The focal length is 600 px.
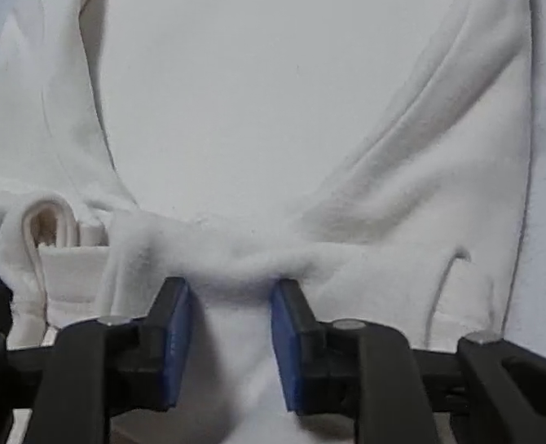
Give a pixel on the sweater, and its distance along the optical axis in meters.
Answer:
(277,44), 0.241 meters

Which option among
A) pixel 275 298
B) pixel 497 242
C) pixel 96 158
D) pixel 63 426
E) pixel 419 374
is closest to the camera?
pixel 63 426

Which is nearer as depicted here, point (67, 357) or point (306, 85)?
point (67, 357)

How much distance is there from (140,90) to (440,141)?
5.19 inches

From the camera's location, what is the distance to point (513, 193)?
0.171 meters

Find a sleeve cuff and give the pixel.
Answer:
(37, 235)

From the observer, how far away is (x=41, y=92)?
218 millimetres

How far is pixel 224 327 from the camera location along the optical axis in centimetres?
15.1

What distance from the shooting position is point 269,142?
8.56 inches

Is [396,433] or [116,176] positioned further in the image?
[116,176]

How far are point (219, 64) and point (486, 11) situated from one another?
112 mm

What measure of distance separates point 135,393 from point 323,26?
0.184m

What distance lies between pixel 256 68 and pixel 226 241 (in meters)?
0.107

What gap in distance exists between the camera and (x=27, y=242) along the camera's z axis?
16.0 centimetres

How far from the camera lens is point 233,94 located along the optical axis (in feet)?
0.765

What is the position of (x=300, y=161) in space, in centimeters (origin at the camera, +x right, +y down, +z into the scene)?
(0.9, -2.1, 21.0)

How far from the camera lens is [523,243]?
0.583ft

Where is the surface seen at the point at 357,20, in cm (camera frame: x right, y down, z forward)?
(3.5, -8.1, 23.8)

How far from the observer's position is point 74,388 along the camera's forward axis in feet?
0.254
